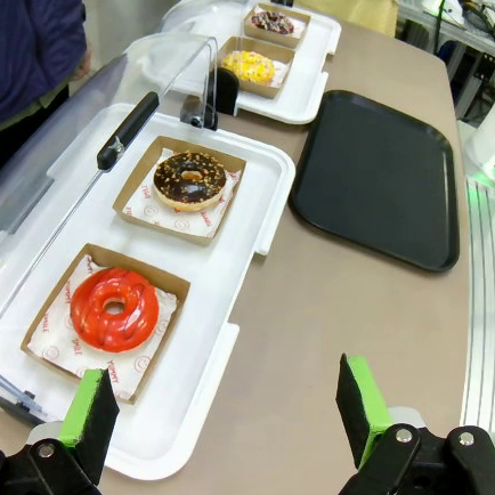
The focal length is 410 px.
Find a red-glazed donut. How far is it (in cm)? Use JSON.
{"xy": [108, 332], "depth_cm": 39.5}
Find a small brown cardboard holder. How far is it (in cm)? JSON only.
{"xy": [104, 258], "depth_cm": 45.5}
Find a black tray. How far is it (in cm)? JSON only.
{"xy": [374, 179], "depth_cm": 58.9}
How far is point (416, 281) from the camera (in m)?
0.496
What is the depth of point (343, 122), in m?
0.659
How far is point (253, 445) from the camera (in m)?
0.377
